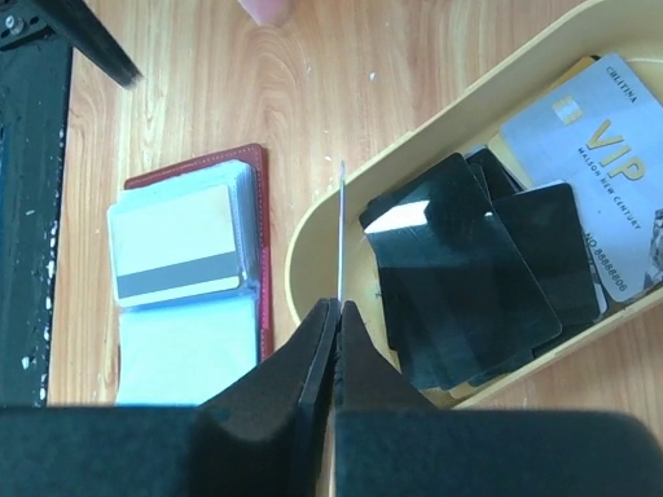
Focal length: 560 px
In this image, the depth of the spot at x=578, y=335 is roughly 7.3 inches.
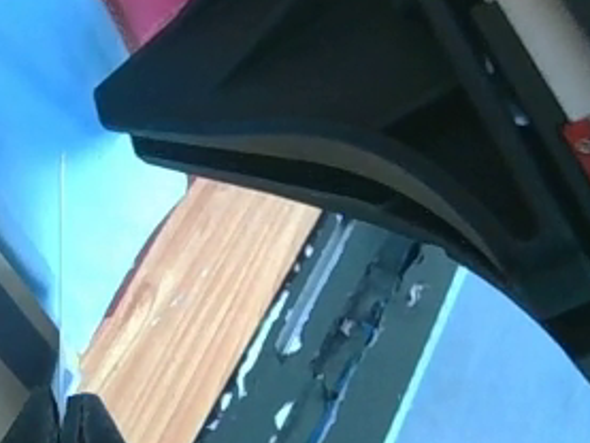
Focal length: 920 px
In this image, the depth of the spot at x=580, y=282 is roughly 5.8 inches.
